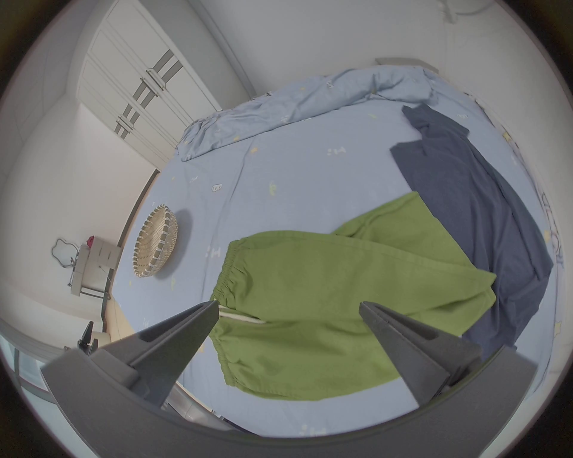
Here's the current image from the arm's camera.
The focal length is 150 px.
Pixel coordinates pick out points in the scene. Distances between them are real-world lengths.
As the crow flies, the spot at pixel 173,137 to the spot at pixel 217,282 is 172.3 cm.
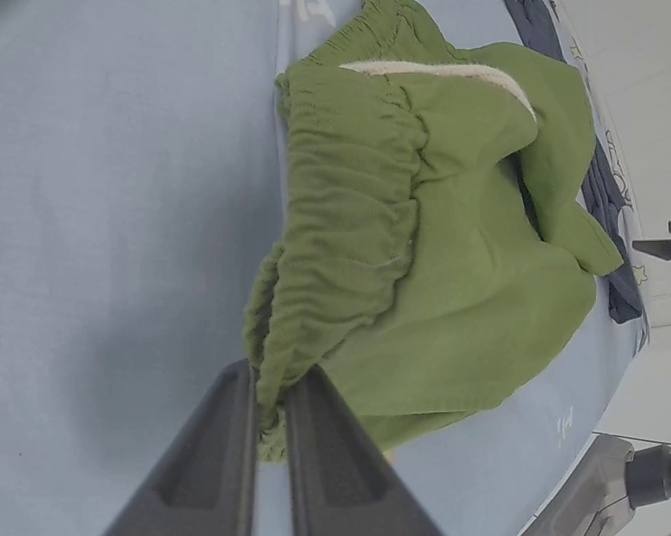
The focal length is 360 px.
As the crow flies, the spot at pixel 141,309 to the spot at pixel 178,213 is 3.7 cm.
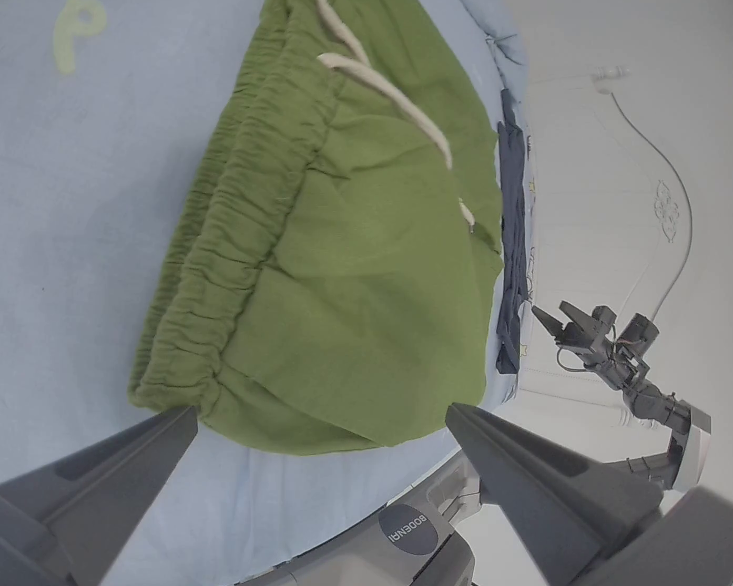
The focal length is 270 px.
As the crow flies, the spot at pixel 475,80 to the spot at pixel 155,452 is 63.6 cm.
